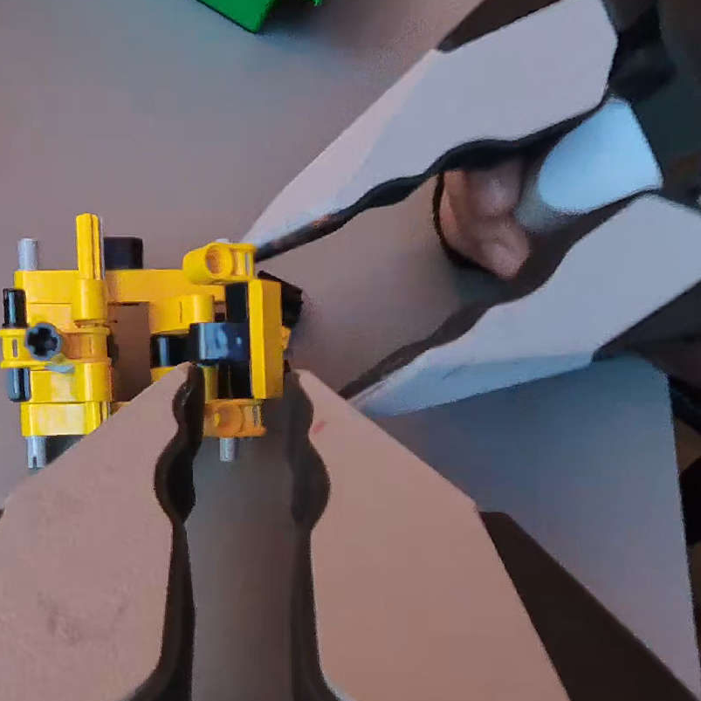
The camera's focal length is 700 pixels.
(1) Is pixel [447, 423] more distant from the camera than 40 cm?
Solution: no
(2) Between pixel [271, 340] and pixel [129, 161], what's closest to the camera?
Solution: Pixel [271, 340] is the nearer one.
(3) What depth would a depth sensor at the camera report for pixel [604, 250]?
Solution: It's roughly 17.7 cm from the lens.
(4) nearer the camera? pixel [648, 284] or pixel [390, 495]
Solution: Going with pixel [390, 495].
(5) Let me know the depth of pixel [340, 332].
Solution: Close to 24.6 cm.
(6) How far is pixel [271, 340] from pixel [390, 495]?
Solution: They're about 6.0 cm apart.
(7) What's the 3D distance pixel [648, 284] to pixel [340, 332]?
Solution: Roughly 9.9 cm.
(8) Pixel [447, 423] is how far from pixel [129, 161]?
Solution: About 14.1 cm, straight-line.
